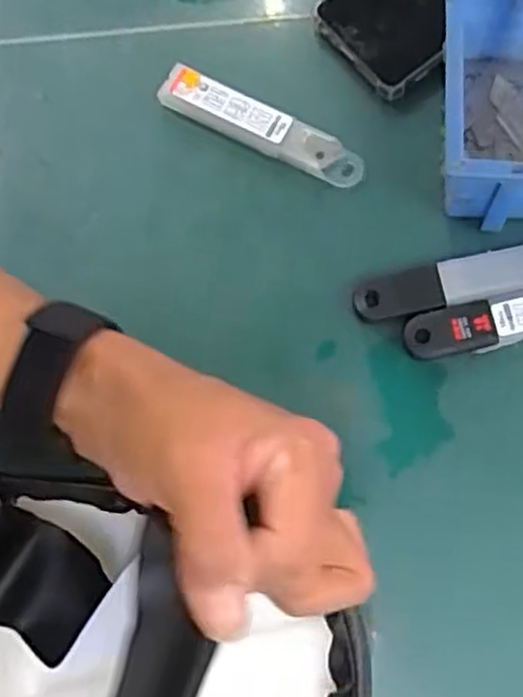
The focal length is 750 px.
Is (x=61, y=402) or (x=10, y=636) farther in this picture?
(x=10, y=636)

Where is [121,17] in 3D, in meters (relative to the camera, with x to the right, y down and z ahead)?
(-0.085, -0.206, 0.475)

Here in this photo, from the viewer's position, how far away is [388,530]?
1.266ft

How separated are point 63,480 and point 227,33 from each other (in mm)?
285

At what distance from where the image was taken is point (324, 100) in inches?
17.15

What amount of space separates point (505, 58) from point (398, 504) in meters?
0.265

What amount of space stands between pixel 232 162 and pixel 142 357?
19.2 cm

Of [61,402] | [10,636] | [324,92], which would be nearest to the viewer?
[61,402]

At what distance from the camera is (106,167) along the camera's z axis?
1.506 feet

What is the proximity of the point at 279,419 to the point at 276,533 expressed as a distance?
0.041m

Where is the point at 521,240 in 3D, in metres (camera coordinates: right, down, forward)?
(0.149, -0.061, 0.412)

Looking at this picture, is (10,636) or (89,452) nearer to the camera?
(89,452)

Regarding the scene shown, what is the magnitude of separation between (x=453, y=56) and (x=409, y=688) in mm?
330

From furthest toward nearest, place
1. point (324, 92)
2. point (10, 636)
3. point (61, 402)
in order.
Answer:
point (324, 92) > point (10, 636) > point (61, 402)

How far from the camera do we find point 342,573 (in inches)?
10.55

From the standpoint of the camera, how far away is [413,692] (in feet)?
1.248

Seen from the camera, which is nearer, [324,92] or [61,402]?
[61,402]

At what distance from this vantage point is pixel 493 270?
1.313ft

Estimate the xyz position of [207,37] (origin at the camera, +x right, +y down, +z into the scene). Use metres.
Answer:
(-0.031, -0.191, 0.461)

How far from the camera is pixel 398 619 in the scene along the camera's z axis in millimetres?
384

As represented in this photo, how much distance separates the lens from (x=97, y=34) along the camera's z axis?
0.470 m

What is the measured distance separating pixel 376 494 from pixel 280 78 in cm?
24.6

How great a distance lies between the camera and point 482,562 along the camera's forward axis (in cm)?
38.0
